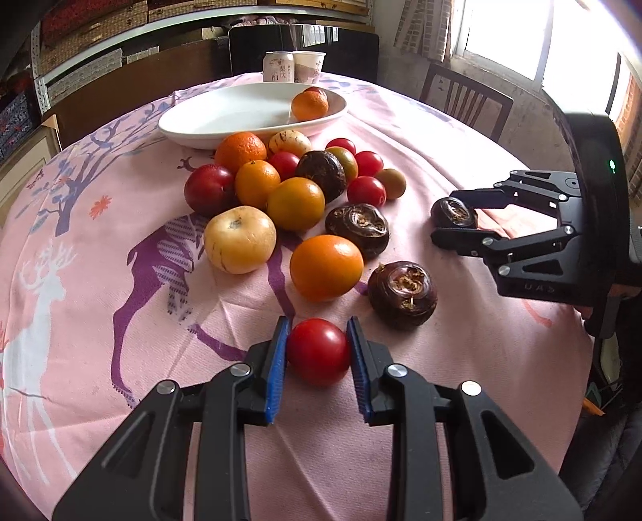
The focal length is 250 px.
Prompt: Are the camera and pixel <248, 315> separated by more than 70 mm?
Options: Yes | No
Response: Yes

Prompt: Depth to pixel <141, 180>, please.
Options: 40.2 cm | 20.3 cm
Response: 20.3 cm

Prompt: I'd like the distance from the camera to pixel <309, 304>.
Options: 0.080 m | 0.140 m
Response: 0.140 m

